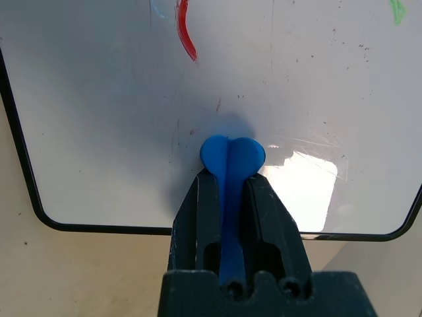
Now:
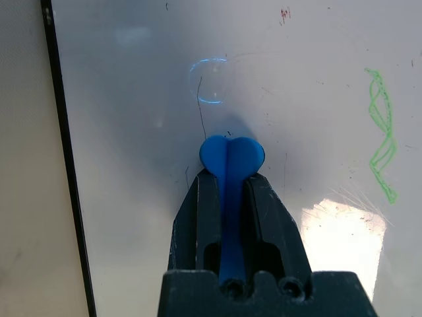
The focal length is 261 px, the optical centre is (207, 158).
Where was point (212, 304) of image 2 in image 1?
on the gripper
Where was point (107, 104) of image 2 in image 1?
out of view
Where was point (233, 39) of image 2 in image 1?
out of view
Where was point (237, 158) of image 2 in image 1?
moved
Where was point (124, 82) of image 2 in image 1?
out of view
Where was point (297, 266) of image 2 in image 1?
on the gripper
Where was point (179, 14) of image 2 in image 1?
out of view
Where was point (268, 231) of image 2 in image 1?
on the gripper
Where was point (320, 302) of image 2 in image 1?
on the gripper
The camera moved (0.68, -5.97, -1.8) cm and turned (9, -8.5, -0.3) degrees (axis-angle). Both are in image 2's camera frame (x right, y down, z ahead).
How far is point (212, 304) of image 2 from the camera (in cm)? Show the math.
In image 1: it moves with the camera, so can't triangulate
Depth ≈ 5.6 cm
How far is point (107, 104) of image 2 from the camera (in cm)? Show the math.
In image 1: out of view, so can't triangulate
Depth ≈ 13.4 cm
